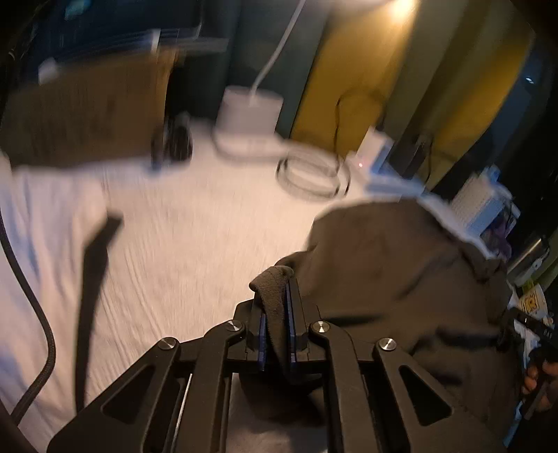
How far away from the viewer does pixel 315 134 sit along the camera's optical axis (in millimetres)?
339

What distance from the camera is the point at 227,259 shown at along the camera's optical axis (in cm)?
16.9

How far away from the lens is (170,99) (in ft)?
0.822

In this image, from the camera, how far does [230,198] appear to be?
0.214 meters

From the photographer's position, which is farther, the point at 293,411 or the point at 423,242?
the point at 423,242

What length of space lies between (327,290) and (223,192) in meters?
0.141

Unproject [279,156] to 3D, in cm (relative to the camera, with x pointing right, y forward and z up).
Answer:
(0.4, 28.9, 10.5)

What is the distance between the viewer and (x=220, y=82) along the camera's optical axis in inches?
9.61

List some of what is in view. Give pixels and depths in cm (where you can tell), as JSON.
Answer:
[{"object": "T-shirt", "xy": [383, 271], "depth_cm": 19.6}, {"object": "coiled cable", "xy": [310, 170]}, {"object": "white garment", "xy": [45, 215]}]

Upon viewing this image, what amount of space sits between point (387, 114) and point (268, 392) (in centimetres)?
40.4

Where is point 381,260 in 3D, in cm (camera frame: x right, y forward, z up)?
(11.1, 20.6, -3.2)

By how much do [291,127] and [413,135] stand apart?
237mm

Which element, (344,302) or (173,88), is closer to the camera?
(344,302)

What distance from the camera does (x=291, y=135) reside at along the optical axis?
34.4 centimetres

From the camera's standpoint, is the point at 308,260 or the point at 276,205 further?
the point at 276,205

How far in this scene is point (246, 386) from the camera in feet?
0.351

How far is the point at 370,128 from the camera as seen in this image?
295mm

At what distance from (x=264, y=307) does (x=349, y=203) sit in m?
0.218
